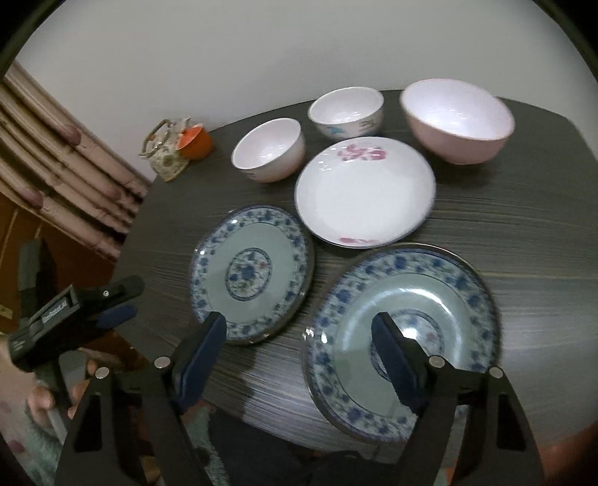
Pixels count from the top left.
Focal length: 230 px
Input: What's the depth to the point at (x=339, y=325) in millimetres? Answer in JSON.
Output: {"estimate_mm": 213}
Input: How far does the point at (x=251, y=400) lie from the point of view of this shot in millimetres? Answer in JSON.
Output: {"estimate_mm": 224}
Input: More than 200 millimetres between the camera and the point at (x=208, y=177)? Answer in JSON.
Output: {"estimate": true}
Input: Next, the distance between the point at (x=218, y=223) and the point at (x=375, y=271). I need it in millimetres. Answer in JSON.
Output: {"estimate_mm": 234}
Input: Say the depth of the point at (x=218, y=223). I need it in millimetres. Answer in JSON.
Output: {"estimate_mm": 331}
